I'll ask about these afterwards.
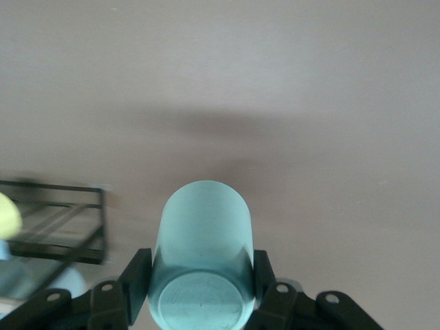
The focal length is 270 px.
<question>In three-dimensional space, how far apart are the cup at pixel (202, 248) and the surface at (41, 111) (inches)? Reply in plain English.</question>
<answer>The direct distance between the cup at pixel (202, 248) and the surface at (41, 111) works out to 14.7in.</answer>
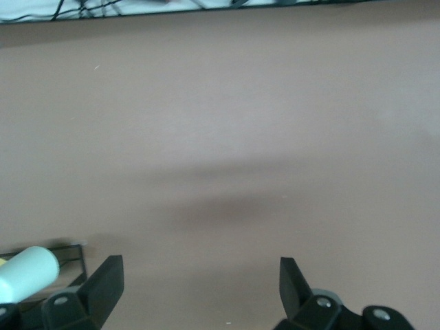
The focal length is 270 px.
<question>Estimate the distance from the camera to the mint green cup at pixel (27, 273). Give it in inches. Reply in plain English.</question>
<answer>The z-distance from the camera to the mint green cup at pixel (27, 273) is 16.4in.</answer>
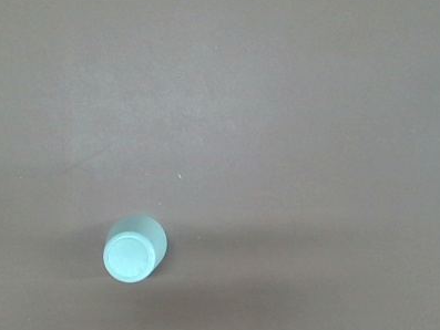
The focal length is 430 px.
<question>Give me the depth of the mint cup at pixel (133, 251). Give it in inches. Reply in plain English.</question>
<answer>The range from the camera to the mint cup at pixel (133, 251) is 17.4in.</answer>
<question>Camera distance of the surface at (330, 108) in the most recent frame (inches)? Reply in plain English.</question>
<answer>Seen from the camera, the surface at (330, 108) in the most recent frame lies at a depth of 21.5in.</answer>
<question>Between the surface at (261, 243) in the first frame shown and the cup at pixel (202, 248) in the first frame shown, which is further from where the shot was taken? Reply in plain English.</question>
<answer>Of the cup at pixel (202, 248) in the first frame shown and the surface at (261, 243) in the first frame shown, the one farther from the camera is the surface at (261, 243) in the first frame shown.</answer>
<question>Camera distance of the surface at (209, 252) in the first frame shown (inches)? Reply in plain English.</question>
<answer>The distance between the lens and the surface at (209, 252) in the first frame shown is 5.4in.</answer>
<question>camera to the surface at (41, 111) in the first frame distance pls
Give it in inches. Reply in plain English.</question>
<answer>From the lens, the surface at (41, 111) in the first frame is about 15.1in away.</answer>
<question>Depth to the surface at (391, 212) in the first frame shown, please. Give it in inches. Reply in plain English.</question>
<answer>The camera's distance to the surface at (391, 212) in the first frame shown comes out to 16.0in.</answer>
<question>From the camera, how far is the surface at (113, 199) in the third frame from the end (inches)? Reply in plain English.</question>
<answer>By my estimate, the surface at (113, 199) in the third frame from the end is 16.4in from the camera.</answer>
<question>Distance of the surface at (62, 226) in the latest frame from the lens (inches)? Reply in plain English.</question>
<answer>The range from the camera to the surface at (62, 226) in the latest frame is 20.4in.</answer>
